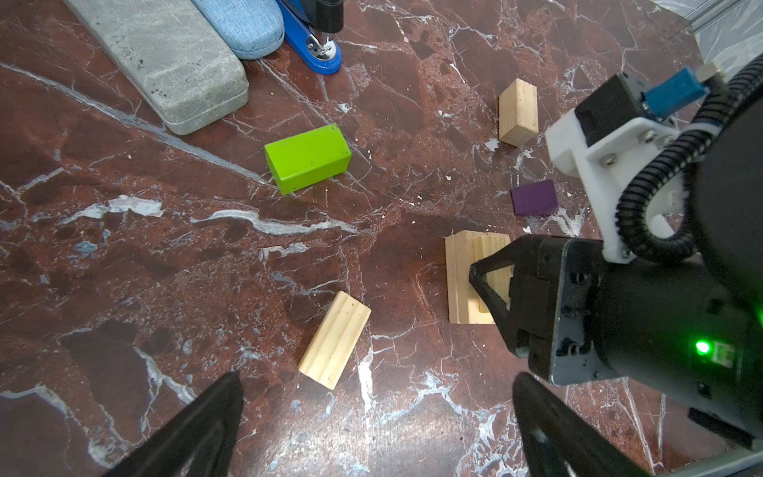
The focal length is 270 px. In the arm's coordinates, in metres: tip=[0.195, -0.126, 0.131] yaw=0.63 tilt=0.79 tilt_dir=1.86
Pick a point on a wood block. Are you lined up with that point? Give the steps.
Wood block: at (332, 345)
Spot straight below the gripper: (328, 353)
Gap right in the image ≈ 0.003 m
Gap up in the image ≈ 0.005 m
Image right, in the arm's axes = (cos(yaw), sin(yaw)) = (cos(0.63), sin(0.63)) = (0.808, 0.589)
Image up, in the arm's axes = (-sin(yaw), cos(yaw)) = (-0.589, 0.808)
Move = gap right · image right + gap up · image up = 0.003 · (0.808, 0.589) + 0.005 · (-0.589, 0.808) = (-0.001, 0.006) m
New position = tip + move = (0.195, -0.126) + (-0.001, 0.006) = (0.194, -0.120) m
Length of the move = √((-0.001)² + 0.006²) = 0.006 m
Lined up (within 0.02 m)? 0.006 < 0.02, so yes
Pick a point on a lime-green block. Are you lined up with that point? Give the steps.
Lime-green block: at (311, 156)
Spot straight below the gripper: (328, 353)
Gap right in the image ≈ -0.022 m
Gap up in the image ≈ 0.138 m
Image right, in the arm's axes = (cos(yaw), sin(yaw)) = (cos(0.63), sin(0.63)) = (0.808, 0.589)
Image up, in the arm's axes = (-sin(yaw), cos(yaw)) = (-0.589, 0.808)
Move = gap right · image right + gap up · image up = -0.022 · (0.808, 0.589) + 0.138 · (-0.589, 0.808) = (-0.099, 0.099) m
New position = tip + move = (0.195, -0.126) + (-0.099, 0.099) = (0.096, -0.027) m
Length of the move = √((-0.099)² + 0.099²) = 0.140 m
Lined up (within 0.02 m)? 0.140 ≥ 0.02, so no
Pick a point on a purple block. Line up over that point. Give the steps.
Purple block: at (533, 197)
Spot straight below the gripper: (328, 353)
Gap right in the image ≈ 0.217 m
Gap up in the image ≈ 0.140 m
Image right, in the arm's axes = (cos(yaw), sin(yaw)) = (cos(0.63), sin(0.63)) = (0.808, 0.589)
Image up, in the arm's axes = (-sin(yaw), cos(yaw)) = (-0.589, 0.808)
Move = gap right · image right + gap up · image up = 0.217 · (0.808, 0.589) + 0.140 · (-0.589, 0.808) = (0.093, 0.241) m
New position = tip + move = (0.195, -0.126) + (0.093, 0.241) = (0.288, 0.115) m
Length of the move = √(0.093² + 0.241²) = 0.258 m
Lined up to begin with (within 0.02 m)? 0.258 ≥ 0.02, so no
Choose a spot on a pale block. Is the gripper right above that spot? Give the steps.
Pale block: at (465, 249)
Spot straight below the gripper: (328, 353)
Gap right in the image ≈ 0.113 m
Gap up in the image ≈ 0.077 m
Image right, in the arm's axes = (cos(yaw), sin(yaw)) = (cos(0.63), sin(0.63)) = (0.808, 0.589)
Image up, in the arm's axes = (-sin(yaw), cos(yaw)) = (-0.589, 0.808)
Move = gap right · image right + gap up · image up = 0.113 · (0.808, 0.589) + 0.077 · (-0.589, 0.808) = (0.046, 0.129) m
New position = tip + move = (0.195, -0.126) + (0.046, 0.129) = (0.241, 0.003) m
Length of the move = √(0.046² + 0.129²) = 0.137 m
Lined up (within 0.02 m)? 0.137 ≥ 0.02, so no
